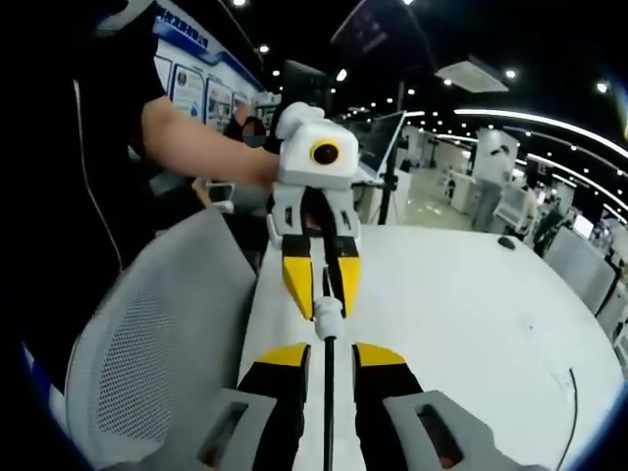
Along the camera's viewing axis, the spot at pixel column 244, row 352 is 250 mm out.
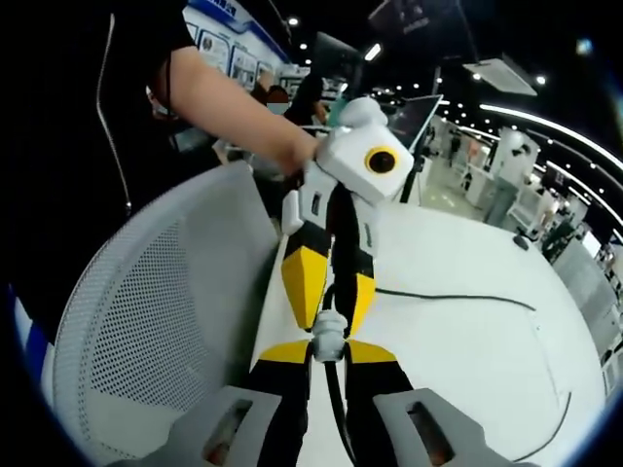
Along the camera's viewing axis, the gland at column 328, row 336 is 104 mm out.
